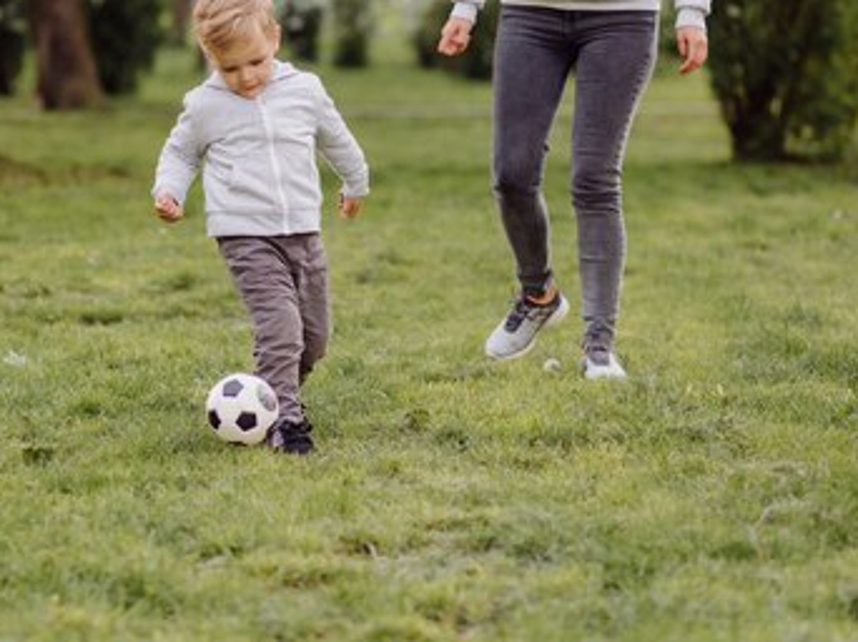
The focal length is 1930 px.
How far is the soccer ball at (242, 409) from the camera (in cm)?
523.8
